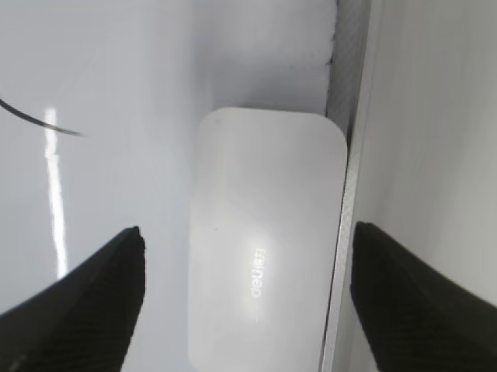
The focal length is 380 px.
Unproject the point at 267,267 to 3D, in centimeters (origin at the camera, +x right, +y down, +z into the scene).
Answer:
(0.9, 4.8, 19.0)

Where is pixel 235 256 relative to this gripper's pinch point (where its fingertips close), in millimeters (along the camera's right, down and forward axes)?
(-6, 17, 70)

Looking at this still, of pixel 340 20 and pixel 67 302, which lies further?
pixel 340 20

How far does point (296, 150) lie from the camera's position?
174mm

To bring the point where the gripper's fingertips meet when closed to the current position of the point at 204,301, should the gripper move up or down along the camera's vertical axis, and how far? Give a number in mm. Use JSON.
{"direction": "down", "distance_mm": 42}

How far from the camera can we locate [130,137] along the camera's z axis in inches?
7.17

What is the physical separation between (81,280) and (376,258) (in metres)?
0.073

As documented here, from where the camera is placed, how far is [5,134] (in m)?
0.189

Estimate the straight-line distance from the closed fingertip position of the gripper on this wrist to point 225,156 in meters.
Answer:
0.067

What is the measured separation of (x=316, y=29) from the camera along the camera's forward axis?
6.30 inches

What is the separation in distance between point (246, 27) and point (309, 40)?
1.08 inches

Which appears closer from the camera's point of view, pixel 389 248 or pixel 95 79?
pixel 389 248

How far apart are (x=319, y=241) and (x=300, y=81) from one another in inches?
2.99

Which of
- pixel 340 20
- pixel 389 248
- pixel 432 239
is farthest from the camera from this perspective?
pixel 432 239

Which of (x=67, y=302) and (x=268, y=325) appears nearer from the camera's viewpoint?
(x=67, y=302)

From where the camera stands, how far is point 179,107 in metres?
0.175

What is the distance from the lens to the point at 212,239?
0.624ft

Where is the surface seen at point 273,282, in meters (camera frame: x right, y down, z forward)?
(0.012, 0.056, 0.192)

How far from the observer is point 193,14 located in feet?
0.538

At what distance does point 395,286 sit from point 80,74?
159 millimetres

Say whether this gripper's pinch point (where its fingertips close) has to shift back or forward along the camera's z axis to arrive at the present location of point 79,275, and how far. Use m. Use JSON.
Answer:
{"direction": "back", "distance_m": 0.034}

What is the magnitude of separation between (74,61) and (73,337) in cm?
14.0

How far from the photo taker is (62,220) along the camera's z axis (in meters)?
0.198

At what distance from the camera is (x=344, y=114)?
0.169m

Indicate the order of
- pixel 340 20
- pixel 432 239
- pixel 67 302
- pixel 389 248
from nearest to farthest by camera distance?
pixel 67 302, pixel 389 248, pixel 340 20, pixel 432 239

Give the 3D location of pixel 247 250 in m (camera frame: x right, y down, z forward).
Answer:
(-0.001, 0.039, 0.190)

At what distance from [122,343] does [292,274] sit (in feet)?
0.341
